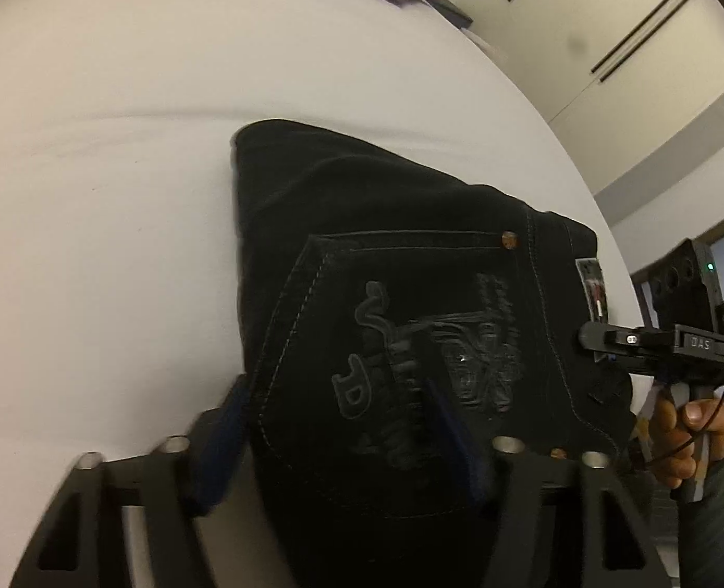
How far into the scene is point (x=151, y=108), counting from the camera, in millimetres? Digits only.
144
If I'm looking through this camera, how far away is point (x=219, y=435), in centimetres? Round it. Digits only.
7
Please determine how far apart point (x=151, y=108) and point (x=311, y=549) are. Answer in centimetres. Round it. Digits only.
24
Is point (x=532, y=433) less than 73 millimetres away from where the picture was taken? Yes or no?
no
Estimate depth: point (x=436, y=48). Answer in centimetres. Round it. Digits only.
41
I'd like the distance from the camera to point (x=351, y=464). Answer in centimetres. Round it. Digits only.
10
